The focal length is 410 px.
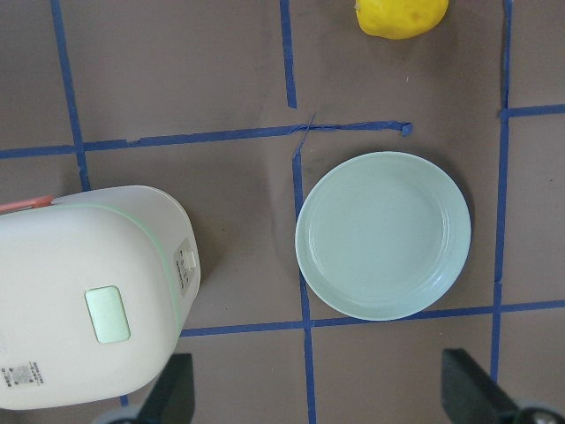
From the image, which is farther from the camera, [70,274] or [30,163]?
[30,163]

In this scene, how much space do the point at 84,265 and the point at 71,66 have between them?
0.259 metres

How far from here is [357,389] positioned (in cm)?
53.6

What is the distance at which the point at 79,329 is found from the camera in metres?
0.312

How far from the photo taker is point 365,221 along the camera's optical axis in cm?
47.9

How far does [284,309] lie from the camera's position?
0.511 meters

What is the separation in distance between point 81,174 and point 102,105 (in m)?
0.083

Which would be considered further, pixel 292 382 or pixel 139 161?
pixel 292 382

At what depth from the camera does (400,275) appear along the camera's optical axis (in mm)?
493

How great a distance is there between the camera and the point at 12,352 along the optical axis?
12.40 inches

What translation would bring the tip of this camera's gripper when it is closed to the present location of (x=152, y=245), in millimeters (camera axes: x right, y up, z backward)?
(-117, 31, -168)

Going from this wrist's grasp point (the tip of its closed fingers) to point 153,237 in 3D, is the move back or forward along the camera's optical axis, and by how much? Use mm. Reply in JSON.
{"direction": "forward", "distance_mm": 174}

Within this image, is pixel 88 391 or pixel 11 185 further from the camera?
pixel 11 185

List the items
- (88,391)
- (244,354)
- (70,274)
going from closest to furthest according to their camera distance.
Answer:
(70,274), (88,391), (244,354)

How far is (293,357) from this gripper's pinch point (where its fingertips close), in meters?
0.387

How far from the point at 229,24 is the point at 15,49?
0.769ft

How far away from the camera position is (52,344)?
1.029ft

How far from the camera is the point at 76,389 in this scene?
325 millimetres

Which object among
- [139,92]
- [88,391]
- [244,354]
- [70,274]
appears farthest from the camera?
[244,354]

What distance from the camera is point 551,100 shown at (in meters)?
0.459

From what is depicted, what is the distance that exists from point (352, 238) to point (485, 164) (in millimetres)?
174

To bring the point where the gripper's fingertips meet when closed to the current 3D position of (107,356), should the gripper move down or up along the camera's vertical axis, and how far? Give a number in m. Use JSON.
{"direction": "down", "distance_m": 0.054}

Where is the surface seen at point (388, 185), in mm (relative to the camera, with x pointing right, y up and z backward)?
(119, 30, -469)

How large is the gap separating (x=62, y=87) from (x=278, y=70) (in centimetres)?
23.9

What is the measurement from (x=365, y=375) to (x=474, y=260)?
20.1cm

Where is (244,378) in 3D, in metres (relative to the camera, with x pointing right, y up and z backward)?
(-0.051, -0.215, -0.531)

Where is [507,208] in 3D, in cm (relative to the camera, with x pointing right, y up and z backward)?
(26.4, 0.5, -48.6)
